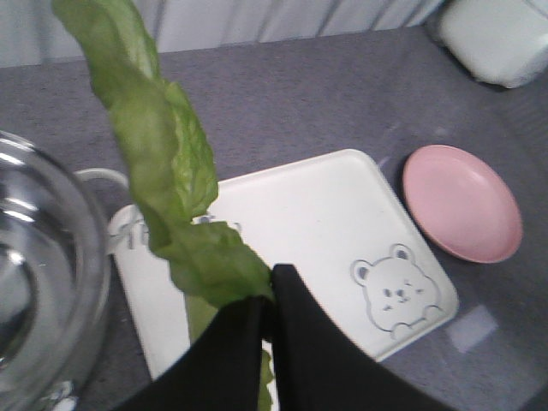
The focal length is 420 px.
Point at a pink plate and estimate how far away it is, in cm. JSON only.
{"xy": [459, 200], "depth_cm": 65.5}
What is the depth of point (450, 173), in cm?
67.6
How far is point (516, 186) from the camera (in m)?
0.730
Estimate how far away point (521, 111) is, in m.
0.861
